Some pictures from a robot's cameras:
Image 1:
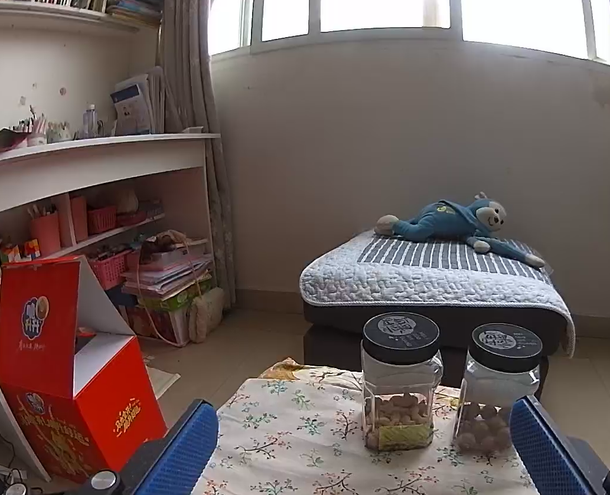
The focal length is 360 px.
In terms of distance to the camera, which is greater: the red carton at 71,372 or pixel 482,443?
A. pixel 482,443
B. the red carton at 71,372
B

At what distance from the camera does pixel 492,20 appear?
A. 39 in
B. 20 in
A

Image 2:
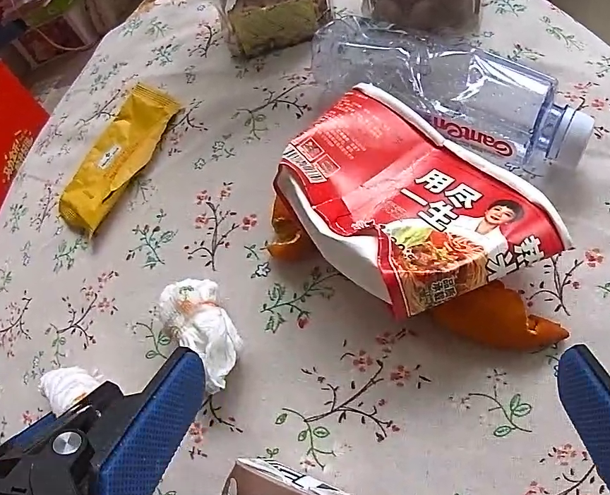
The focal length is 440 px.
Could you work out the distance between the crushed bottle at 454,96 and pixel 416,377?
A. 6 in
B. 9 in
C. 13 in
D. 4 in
A

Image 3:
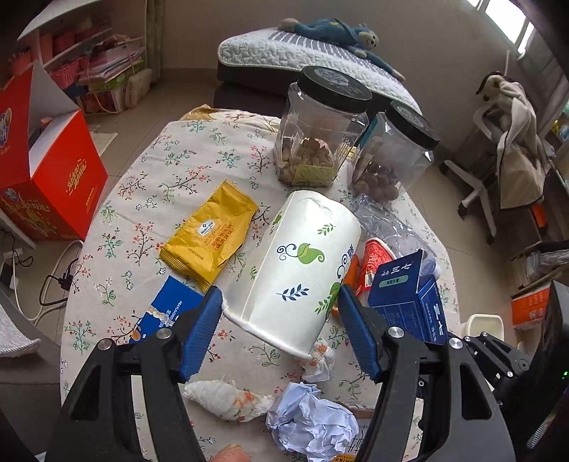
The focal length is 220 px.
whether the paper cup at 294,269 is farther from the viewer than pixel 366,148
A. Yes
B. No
B

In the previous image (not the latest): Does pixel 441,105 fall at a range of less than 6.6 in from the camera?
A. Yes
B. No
B

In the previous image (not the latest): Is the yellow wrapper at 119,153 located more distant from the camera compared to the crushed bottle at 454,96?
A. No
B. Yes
B

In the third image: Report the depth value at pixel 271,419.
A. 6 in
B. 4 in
A

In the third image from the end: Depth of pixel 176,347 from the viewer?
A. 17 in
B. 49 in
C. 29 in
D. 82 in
B

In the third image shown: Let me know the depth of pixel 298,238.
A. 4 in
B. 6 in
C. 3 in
A

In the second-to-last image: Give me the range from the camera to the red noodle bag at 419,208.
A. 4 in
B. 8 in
B

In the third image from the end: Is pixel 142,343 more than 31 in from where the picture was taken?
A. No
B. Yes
B

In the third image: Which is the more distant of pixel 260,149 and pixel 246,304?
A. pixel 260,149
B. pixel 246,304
A

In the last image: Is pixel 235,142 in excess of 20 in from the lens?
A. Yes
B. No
B

